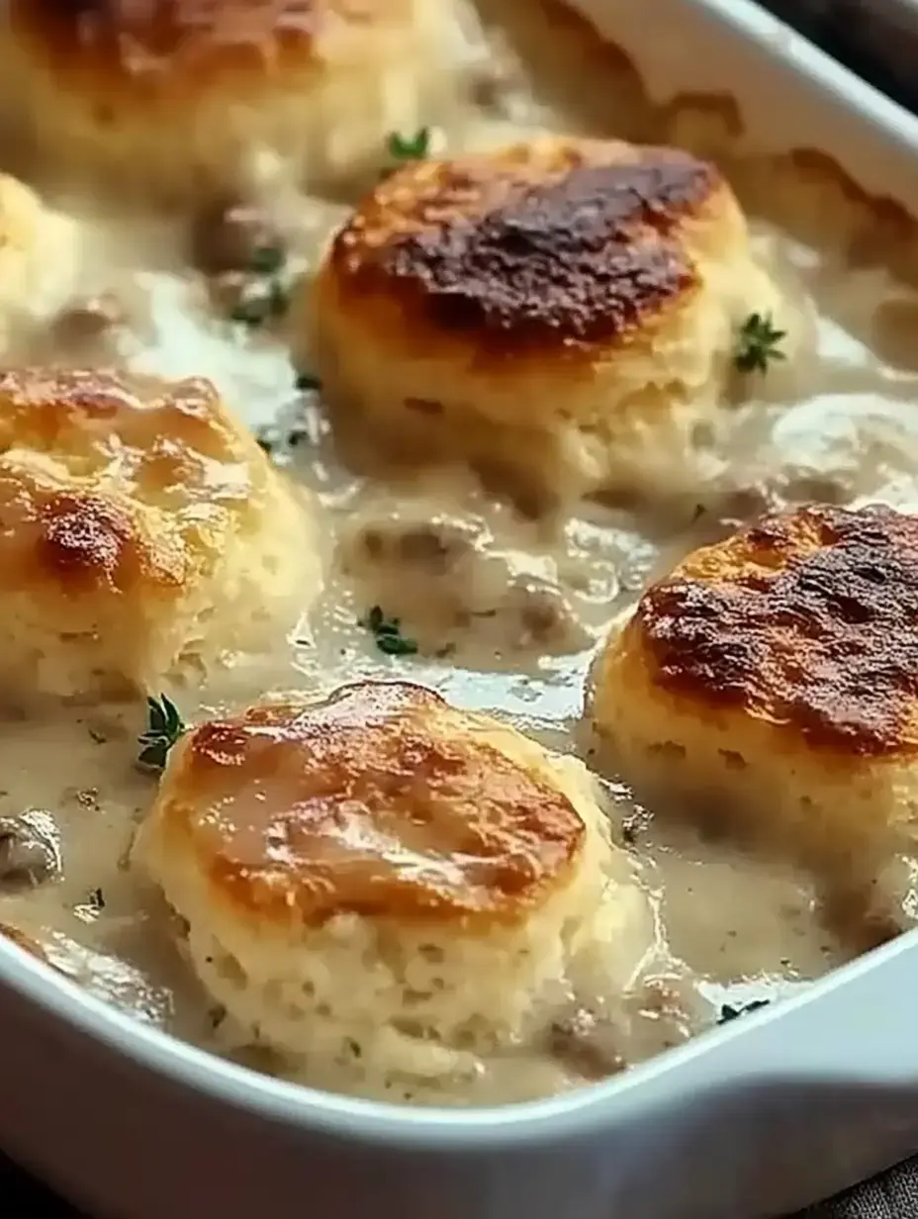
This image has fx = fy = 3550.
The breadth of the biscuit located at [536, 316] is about 0.072 metres.
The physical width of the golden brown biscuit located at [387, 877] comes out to 0.065 metres.
